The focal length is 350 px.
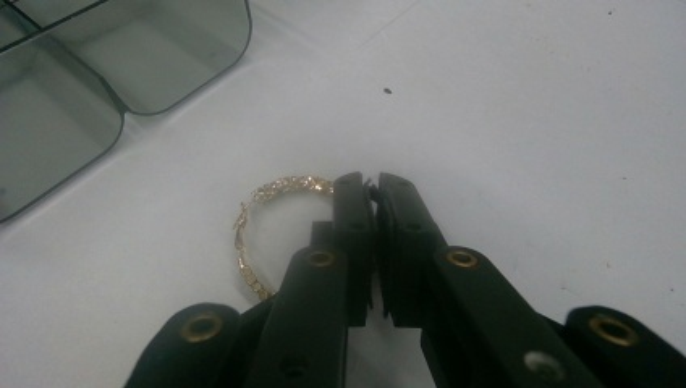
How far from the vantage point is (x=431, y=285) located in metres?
0.069

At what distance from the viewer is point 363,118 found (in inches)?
5.29

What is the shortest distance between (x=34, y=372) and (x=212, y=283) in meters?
0.046

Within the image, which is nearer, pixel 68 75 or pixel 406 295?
pixel 406 295

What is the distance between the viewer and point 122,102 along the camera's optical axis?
134 millimetres

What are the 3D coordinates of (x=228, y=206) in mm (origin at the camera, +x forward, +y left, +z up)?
(114, 37, -4)

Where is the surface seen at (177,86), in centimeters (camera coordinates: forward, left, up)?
(13.9, 6.6, 4.3)

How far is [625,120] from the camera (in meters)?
0.138

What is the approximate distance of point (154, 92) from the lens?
0.451 ft

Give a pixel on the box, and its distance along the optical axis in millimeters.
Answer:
[160, 55], 149 millimeters

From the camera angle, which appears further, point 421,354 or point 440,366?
point 421,354

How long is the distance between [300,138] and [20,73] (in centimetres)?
11.9

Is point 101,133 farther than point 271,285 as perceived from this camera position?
Yes

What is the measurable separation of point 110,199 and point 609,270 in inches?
6.25

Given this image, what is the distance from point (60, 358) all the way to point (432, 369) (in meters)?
0.093

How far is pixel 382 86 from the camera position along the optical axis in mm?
144

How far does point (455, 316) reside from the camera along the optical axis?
0.059 m

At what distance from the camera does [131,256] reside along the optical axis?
4.11 inches
